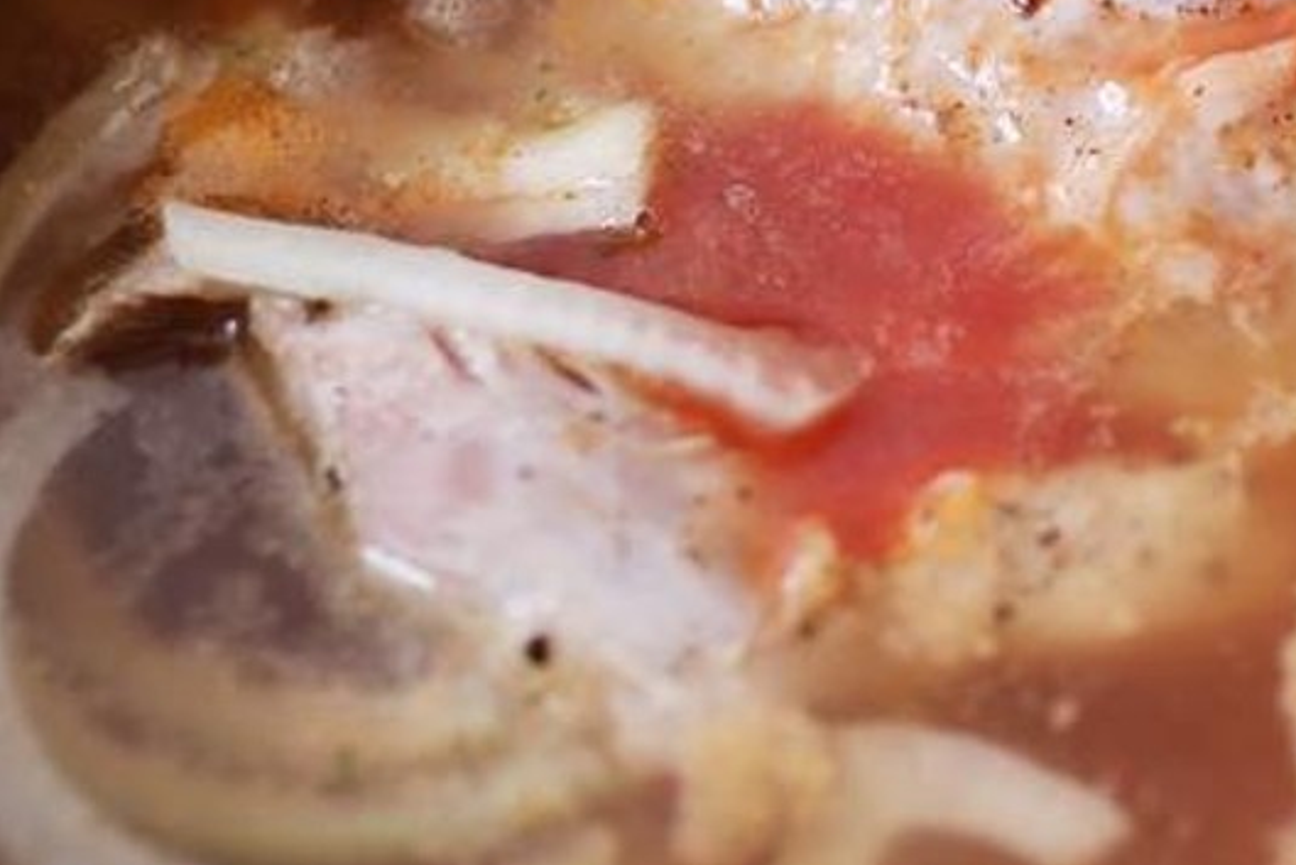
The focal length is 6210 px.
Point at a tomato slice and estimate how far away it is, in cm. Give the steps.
Pixel: (866, 290)
Endpoints: (660, 165), (1108, 442)
Apparent size = √((1108 - 660)² + (442 - 165)²) = 527 px
Real size ≈ 3.8 cm
Distance from the camera = focal length · real size / apparent size = 6210 · 3.8 / 527 = 44.8 cm
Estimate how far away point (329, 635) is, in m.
0.430
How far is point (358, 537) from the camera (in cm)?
43.4
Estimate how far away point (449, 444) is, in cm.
43.6
